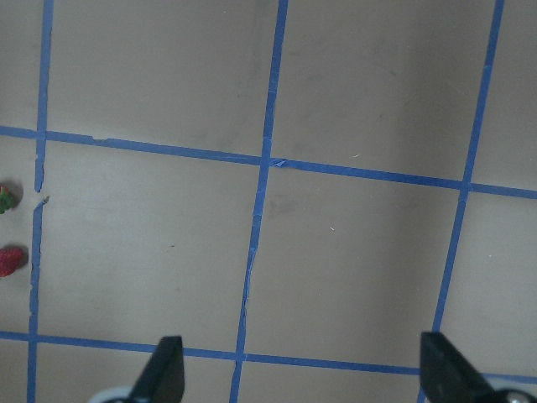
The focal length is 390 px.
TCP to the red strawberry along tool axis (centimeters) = 26.0
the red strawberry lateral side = left
